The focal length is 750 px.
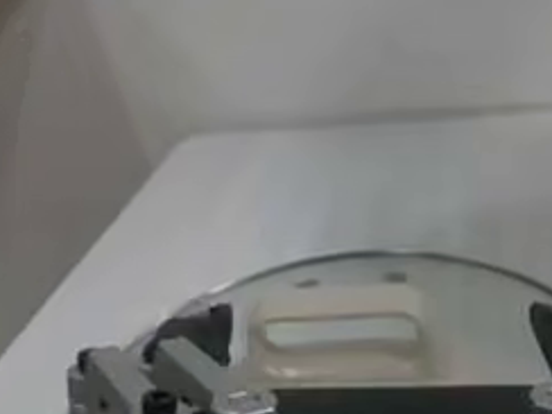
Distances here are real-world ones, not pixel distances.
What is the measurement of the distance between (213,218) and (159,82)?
22.0 centimetres

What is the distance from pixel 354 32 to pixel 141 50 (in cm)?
21.1

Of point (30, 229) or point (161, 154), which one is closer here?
point (161, 154)

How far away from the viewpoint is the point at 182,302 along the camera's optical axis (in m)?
0.480

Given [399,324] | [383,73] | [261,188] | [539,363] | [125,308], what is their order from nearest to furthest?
[399,324]
[539,363]
[125,308]
[261,188]
[383,73]

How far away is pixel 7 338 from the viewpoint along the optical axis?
918 mm

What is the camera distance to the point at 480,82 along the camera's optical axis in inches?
26.55

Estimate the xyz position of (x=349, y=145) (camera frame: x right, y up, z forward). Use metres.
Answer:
(0.067, 0.055, 0.663)

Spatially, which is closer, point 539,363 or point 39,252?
point 539,363

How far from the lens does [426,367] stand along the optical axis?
0.335 meters

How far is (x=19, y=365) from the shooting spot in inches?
17.71

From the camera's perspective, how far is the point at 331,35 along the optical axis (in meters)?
0.685

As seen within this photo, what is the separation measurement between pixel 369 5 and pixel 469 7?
0.297 ft

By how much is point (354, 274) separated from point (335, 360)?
0.397 ft

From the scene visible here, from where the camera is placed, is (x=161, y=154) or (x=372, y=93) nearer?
(x=372, y=93)

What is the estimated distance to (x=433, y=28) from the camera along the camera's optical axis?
0.662 meters

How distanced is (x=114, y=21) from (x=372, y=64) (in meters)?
0.254

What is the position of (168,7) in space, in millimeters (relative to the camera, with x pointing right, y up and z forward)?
(-101, 190, 707)

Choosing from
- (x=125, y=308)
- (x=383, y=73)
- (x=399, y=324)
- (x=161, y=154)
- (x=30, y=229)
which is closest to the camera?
(x=399, y=324)

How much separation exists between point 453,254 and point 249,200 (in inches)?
7.29

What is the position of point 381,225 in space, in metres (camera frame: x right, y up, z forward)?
(0.076, -0.012, 0.526)

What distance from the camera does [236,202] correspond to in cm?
59.8

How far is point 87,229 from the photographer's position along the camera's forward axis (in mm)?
830
